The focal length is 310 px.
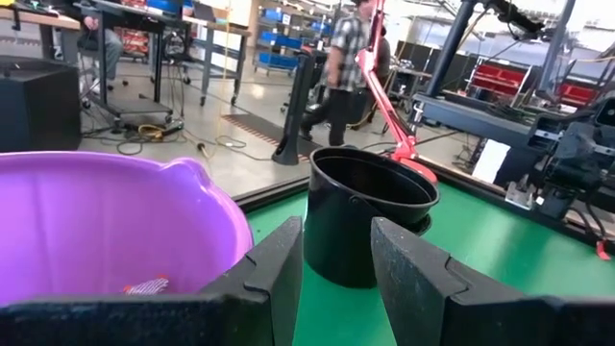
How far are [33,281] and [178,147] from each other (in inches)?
105.49

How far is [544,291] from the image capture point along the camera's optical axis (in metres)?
0.402

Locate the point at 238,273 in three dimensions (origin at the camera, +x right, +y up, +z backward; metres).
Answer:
(-0.015, -0.021, -0.066)

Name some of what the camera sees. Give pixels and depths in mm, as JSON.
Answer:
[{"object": "table", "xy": [480, 240], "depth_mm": 498}, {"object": "black bowl", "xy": [365, 208], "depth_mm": 277}]

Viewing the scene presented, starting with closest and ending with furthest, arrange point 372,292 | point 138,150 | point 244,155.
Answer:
point 372,292, point 138,150, point 244,155

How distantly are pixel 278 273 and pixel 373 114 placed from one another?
5366mm

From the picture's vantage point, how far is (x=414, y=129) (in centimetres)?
119.7

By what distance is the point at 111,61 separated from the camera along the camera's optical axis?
2.856 m

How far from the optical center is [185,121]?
3.302 metres

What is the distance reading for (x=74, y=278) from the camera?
20.0cm

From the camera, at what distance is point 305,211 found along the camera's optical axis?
0.461 meters

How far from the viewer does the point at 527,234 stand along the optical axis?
22.42 inches

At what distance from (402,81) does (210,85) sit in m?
3.363

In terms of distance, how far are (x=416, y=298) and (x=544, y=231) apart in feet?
2.273

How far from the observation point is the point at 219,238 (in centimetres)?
17.2

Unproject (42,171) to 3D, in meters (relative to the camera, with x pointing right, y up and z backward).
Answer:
(-0.154, 0.003, -0.177)

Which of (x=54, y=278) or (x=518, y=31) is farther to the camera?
(x=518, y=31)

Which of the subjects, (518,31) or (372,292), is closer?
(372,292)
